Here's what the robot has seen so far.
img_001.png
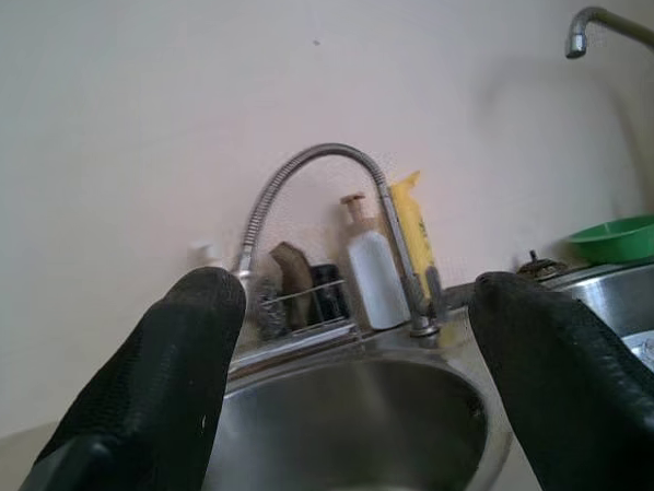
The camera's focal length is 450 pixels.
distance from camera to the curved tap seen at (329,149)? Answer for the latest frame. The camera is 50.3 centimeters from the curved tap seen at (329,149).
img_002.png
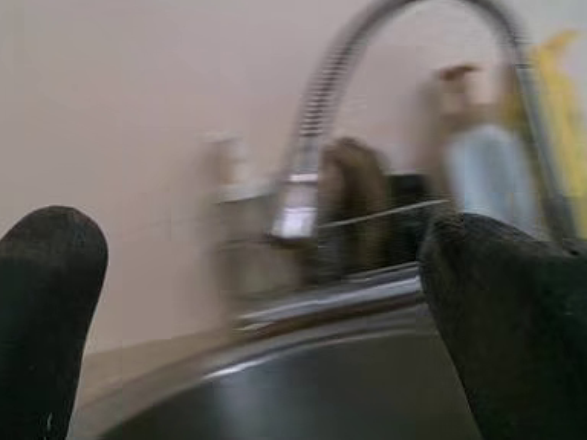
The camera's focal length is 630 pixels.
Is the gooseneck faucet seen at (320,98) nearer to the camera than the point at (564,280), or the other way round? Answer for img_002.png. Going with the point at (564,280).
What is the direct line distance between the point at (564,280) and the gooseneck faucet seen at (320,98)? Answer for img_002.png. Somewhere around 32.6 centimeters.
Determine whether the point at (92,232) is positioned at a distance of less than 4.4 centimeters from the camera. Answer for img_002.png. no
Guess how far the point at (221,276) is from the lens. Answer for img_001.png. About 9.7 centimeters from the camera.
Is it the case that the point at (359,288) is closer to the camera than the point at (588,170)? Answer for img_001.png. yes
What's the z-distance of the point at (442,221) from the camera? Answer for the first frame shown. About 64.5 centimeters.
